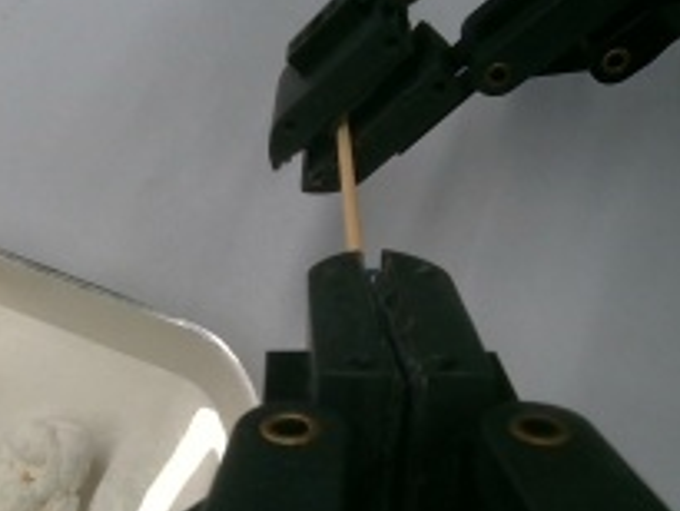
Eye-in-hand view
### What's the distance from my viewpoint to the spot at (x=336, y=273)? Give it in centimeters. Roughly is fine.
11cm.

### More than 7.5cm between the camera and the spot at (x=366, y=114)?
Yes.

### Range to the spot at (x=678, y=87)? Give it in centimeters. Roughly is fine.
23cm.

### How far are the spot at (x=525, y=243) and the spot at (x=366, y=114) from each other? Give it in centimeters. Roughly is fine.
7cm.

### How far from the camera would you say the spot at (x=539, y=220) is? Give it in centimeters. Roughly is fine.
21cm.

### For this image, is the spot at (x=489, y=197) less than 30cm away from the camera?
Yes.

